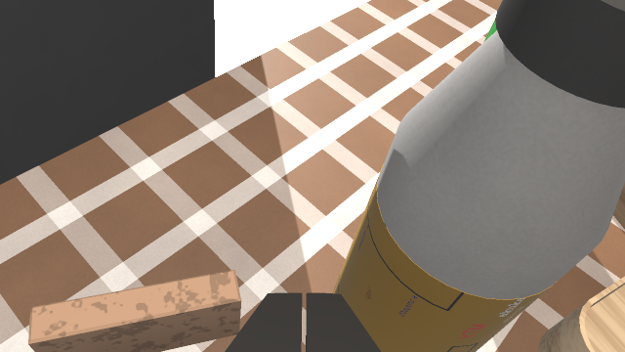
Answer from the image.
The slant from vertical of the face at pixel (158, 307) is 90°.
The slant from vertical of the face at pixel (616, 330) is 90°.
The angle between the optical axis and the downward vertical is 40°.
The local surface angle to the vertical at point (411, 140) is 20°.
